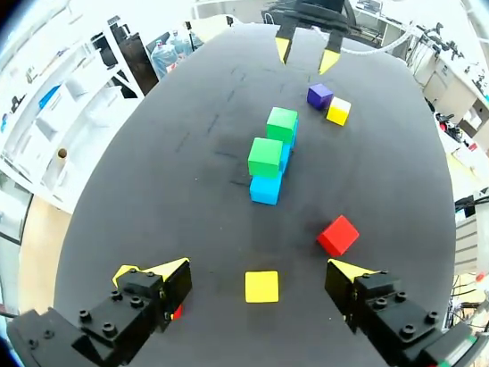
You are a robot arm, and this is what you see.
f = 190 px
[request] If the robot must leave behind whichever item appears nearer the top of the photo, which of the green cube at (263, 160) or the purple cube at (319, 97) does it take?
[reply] the green cube
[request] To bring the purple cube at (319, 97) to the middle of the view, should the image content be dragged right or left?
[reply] left
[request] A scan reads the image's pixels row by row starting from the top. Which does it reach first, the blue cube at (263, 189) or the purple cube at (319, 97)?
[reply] the purple cube
